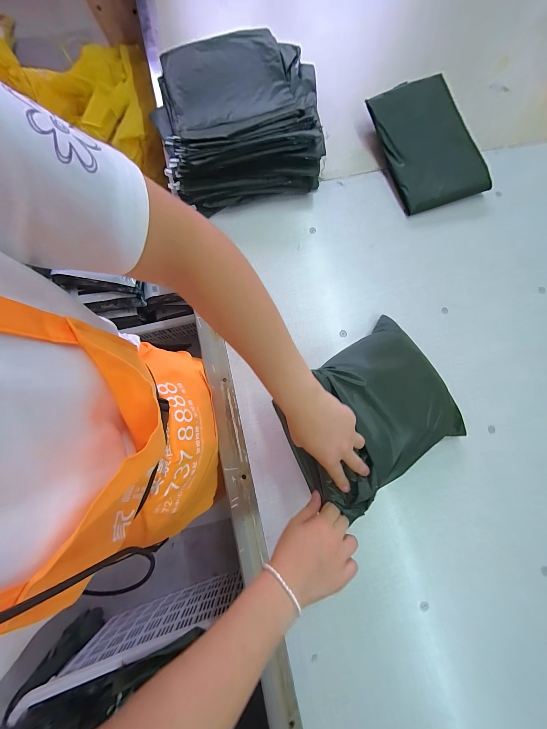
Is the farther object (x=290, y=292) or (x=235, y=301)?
(x=290, y=292)

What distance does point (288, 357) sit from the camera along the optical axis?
0.300 meters

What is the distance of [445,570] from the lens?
1.459 ft

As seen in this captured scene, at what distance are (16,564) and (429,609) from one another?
57.8cm

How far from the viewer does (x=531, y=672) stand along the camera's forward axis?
0.420m

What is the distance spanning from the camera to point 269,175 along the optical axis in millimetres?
533

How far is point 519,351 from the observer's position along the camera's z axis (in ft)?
1.687

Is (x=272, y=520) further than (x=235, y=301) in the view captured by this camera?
Yes

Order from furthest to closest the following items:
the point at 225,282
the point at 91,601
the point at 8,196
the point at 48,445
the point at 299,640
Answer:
the point at 91,601, the point at 299,640, the point at 225,282, the point at 48,445, the point at 8,196

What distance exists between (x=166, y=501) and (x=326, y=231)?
584mm

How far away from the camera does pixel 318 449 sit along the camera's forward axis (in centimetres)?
30.6

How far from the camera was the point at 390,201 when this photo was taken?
0.587 meters

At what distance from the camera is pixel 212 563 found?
109.7 cm

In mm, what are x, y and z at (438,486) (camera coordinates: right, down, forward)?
(305, 225, 477)

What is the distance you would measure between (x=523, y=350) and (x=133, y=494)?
2.309ft

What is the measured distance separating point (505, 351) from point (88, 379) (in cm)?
68.4

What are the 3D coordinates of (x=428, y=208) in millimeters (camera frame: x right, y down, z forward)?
(345, -348, 575)

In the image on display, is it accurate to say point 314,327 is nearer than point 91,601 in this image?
Yes

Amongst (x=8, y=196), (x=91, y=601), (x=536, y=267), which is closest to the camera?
(x=8, y=196)

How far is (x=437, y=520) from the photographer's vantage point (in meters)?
0.461

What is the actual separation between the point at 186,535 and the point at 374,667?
972 mm

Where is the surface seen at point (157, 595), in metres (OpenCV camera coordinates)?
(-0.488, 0.973, 1.090)

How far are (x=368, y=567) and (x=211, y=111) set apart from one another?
3.130ft
